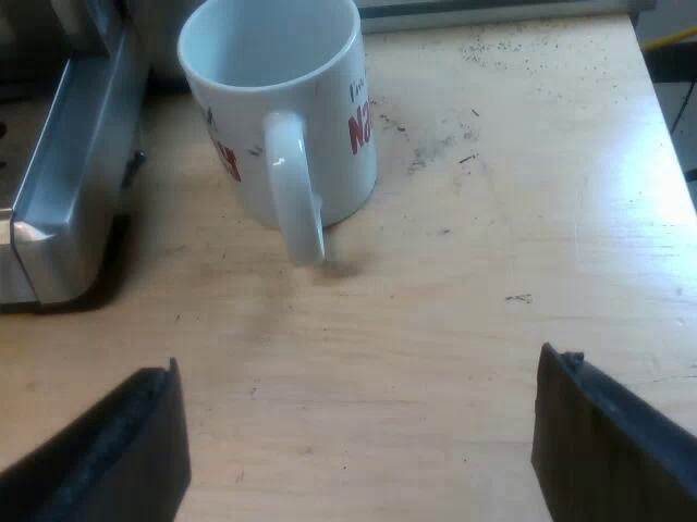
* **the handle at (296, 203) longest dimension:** 68 millimeters
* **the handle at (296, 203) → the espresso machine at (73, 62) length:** 176 millimeters
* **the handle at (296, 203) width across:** 16 millimeters
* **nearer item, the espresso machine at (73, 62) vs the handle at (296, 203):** the handle
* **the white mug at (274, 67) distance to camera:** 342 millimeters
